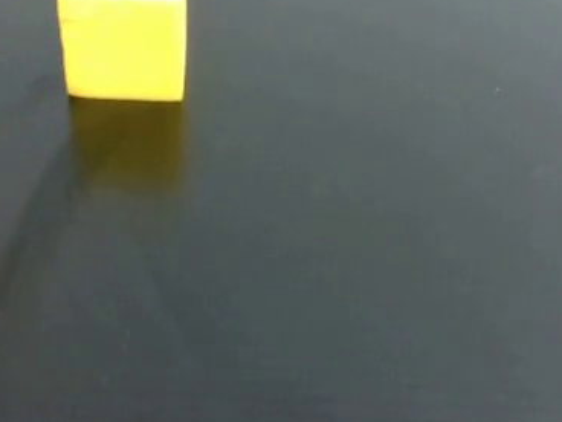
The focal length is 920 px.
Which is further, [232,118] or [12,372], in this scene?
[232,118]

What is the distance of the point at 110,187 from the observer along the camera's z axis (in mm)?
231

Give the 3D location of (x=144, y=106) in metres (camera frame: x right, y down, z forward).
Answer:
(-0.038, -0.029, 0.256)

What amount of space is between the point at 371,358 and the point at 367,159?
6.8cm

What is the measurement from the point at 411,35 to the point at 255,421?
0.522 feet

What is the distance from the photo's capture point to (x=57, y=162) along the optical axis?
0.236 meters

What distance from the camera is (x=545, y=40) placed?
0.301 metres

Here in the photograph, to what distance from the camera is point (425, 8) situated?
1.024ft

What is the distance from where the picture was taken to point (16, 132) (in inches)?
9.55

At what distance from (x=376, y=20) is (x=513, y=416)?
0.516 feet

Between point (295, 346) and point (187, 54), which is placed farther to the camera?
point (187, 54)

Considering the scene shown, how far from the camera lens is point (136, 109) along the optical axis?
0.836ft

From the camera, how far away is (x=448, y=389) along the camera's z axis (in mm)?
192

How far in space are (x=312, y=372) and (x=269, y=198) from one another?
0.055 metres

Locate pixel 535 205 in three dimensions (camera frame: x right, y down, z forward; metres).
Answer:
(0.066, -0.001, 0.238)

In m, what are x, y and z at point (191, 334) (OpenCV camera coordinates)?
(-0.019, 0.026, 0.198)

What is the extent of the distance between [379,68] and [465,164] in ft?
0.164

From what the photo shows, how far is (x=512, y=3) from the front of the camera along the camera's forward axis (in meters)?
0.319

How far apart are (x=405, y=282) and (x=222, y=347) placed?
0.047 m

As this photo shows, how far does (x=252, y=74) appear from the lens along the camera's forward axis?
273 mm
